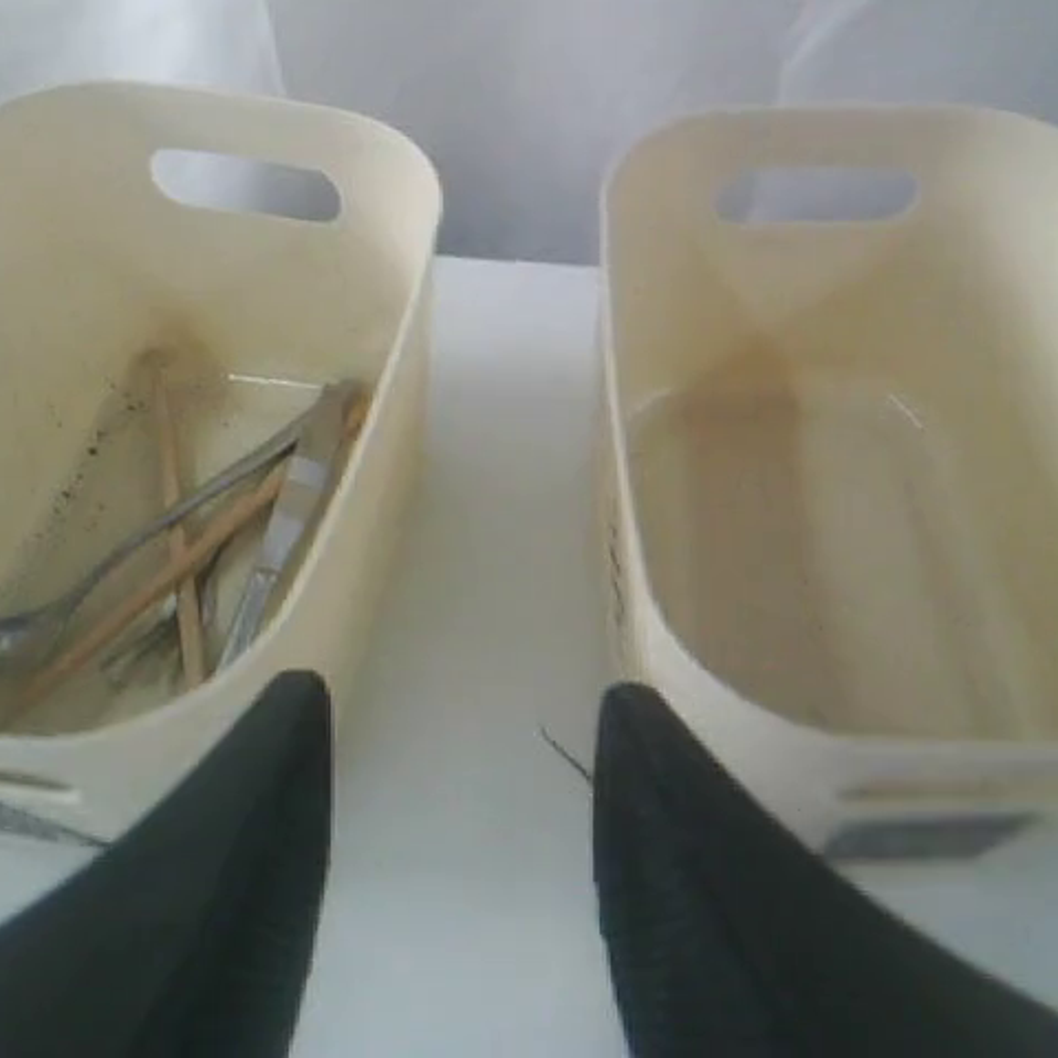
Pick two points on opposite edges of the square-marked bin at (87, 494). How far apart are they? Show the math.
Real size ≈ 25.1 cm
Edge pixels: (55, 818), (128, 85)
Size in pixels = √((128 - 55)² + (818 - 85)²) = 737 px
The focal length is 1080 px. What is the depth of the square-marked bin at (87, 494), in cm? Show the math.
Depth = focal length × real size / size in pixels = 1080 × 25.1 / 737 = 36.8 cm
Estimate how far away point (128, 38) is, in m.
0.52
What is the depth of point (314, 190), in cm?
42.5
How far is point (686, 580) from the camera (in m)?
0.43
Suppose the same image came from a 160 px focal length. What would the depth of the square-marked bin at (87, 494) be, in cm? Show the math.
Depth = focal length × real size / size in pixels = 160 × 25.1 / 737 = 5.4 cm
